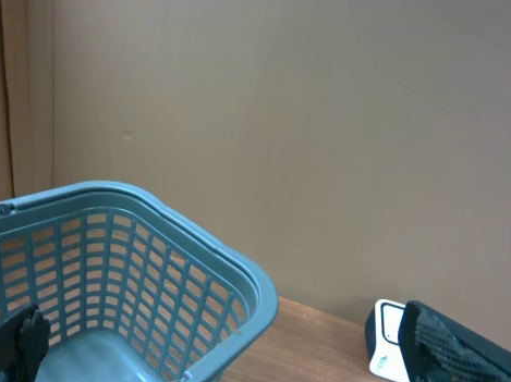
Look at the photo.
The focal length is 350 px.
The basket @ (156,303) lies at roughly 0.48 metres from the camera.
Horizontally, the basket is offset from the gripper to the left.
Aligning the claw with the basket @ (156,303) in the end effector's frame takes 0.09 metres to the left and 0.27 metres down.
